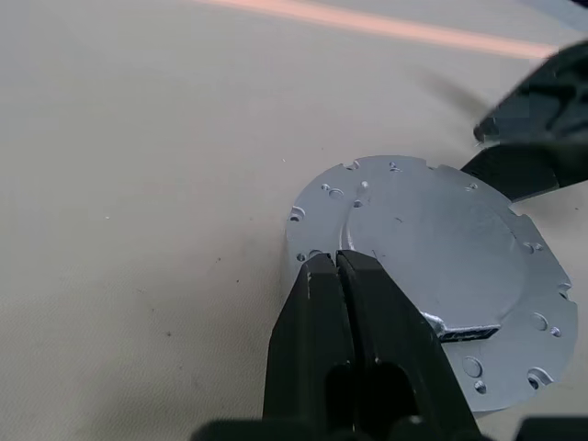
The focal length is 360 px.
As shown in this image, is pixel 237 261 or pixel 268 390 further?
pixel 237 261

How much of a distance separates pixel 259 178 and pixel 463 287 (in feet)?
0.309

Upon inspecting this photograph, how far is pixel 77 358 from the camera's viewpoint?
0.346 feet

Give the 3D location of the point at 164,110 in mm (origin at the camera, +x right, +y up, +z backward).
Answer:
(-64, 55, -178)

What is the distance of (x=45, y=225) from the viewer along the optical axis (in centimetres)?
12.8

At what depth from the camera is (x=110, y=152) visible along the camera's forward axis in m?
0.155

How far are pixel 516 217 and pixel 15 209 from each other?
0.184 metres

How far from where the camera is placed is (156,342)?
11.2cm

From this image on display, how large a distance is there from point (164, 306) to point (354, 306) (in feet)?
0.237

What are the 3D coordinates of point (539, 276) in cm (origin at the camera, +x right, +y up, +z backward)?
(8.0, -1.8, -11.7)

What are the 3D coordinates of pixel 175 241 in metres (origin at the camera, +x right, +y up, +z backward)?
(-0.044, -0.007, -0.135)

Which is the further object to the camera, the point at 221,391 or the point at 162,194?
the point at 162,194

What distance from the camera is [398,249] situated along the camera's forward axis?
0.381 ft

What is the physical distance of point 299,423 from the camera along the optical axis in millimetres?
53

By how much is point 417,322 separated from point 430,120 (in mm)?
198

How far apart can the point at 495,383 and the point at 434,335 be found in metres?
0.044

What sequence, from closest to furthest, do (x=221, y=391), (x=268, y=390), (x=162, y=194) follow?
(x=268, y=390) < (x=221, y=391) < (x=162, y=194)

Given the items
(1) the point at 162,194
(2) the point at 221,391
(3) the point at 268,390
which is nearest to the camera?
(3) the point at 268,390

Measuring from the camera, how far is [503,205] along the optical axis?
137 millimetres

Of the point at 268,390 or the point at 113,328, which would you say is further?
the point at 113,328

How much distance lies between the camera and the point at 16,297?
11.2 centimetres

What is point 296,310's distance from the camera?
0.072 metres

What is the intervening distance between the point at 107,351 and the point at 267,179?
0.092 metres
